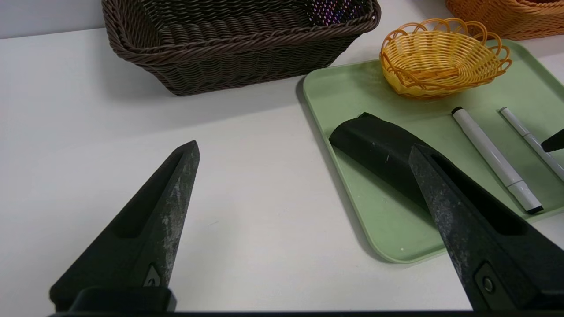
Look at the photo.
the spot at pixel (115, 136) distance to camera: 33.5 cm.
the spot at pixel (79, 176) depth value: 30.8 cm.
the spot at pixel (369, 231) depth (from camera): 29.8 cm.
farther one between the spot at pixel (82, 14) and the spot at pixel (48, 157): The spot at pixel (82, 14).
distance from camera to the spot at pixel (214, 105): 36.7 cm.
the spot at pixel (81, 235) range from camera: 27.8 cm.
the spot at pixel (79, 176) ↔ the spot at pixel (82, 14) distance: 25.4 cm.
